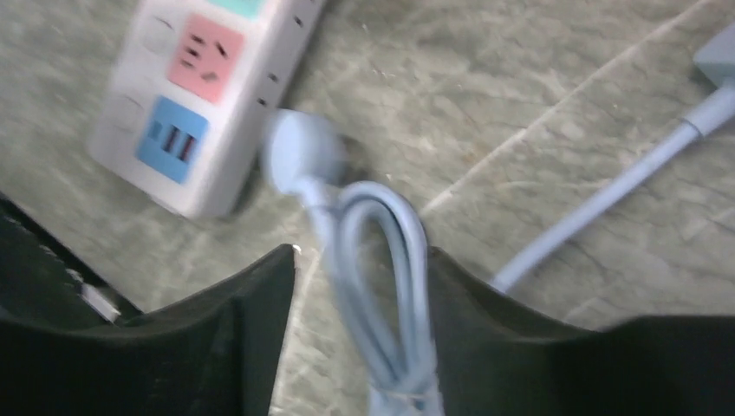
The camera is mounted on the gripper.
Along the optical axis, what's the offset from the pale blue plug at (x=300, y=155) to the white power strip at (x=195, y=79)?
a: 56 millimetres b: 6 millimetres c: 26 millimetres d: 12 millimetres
c

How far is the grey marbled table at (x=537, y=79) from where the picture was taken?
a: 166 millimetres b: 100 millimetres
a

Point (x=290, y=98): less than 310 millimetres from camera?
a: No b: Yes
b

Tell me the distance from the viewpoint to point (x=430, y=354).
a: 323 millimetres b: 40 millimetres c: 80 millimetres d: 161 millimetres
d

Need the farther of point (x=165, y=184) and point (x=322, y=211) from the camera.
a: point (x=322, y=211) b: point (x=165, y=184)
b

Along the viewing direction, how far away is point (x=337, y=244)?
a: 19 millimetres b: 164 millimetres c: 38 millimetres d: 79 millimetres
b

